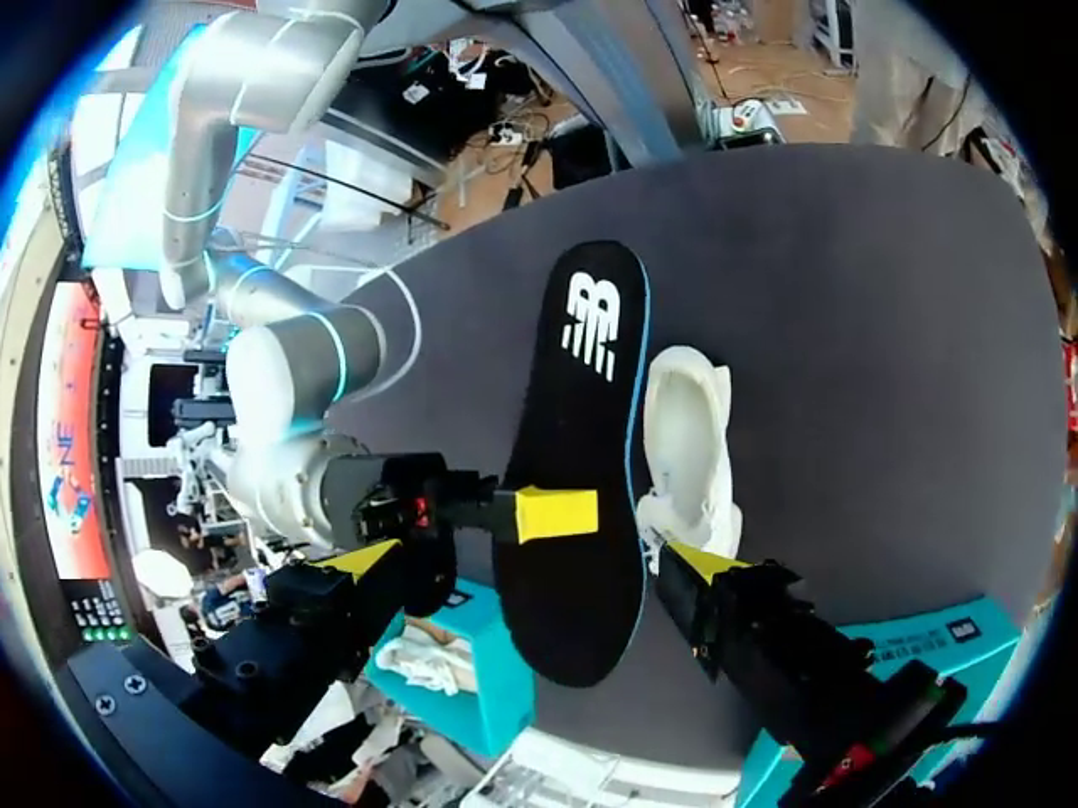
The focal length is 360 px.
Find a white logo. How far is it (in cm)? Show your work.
Pixel: (593, 302)
Edges: (570, 324), (617, 328)
Size in pixels = √((617 − 570)² + (328 − 324)²) = 47 px
True size ≈ 2.5 cm
Distance from the camera = focal length × true size / size in pixels = 360 × 2.5 / 47 = 19.1 cm
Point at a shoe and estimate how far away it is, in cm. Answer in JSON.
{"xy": [691, 509], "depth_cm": 30.8}
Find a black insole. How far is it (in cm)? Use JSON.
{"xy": [570, 590], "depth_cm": 17.5}
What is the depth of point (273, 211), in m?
1.61
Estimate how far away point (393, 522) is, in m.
0.17
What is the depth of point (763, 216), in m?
0.33
